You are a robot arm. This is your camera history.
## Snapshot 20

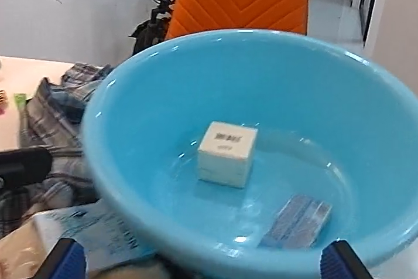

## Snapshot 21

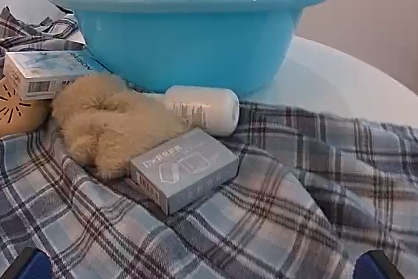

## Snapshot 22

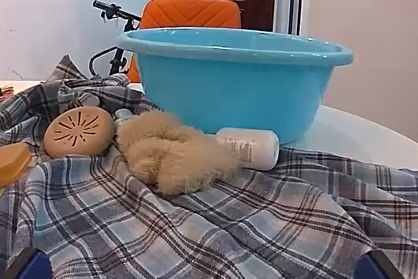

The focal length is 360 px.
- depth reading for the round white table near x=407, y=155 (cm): 42
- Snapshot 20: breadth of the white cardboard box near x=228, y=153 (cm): 6
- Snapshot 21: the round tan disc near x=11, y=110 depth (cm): 31
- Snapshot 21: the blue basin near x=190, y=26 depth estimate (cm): 28
